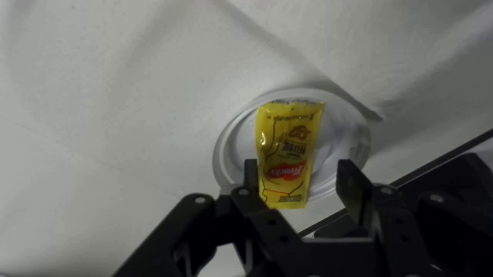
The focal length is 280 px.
How wide is the yellow packet @ <289, 148> where the fingers would close on it?
Options: 3.5 cm | 10.8 cm | 7.4 cm | 5.1 cm
-> 3.5 cm
depth of the small bowl @ <348, 134>
Options: 17.9 cm | 34.5 cm
-> 17.9 cm
The small bowl @ <348, 134> and the yellow packet @ <289, 148>: distance?
Options: 4.1 cm | 1.4 cm | 2.9 cm | 2.0 cm
-> 4.1 cm
